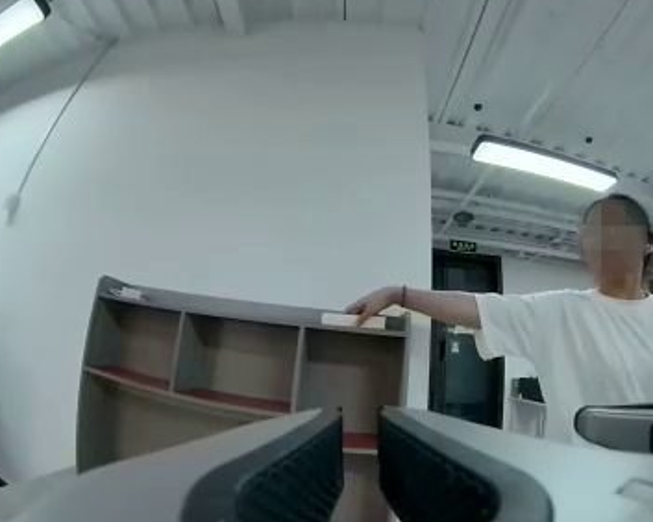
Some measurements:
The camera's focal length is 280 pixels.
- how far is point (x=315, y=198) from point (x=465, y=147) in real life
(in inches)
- Approximately 60.0 in.
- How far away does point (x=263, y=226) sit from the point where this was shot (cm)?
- Approximately 86.7 cm.
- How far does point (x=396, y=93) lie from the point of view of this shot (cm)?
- Approximately 105.3 cm.
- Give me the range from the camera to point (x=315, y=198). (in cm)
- Approximately 89.1 cm.
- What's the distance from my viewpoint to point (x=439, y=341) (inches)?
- Approximately 128.8 in.
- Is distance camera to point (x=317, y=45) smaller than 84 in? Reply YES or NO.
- YES.
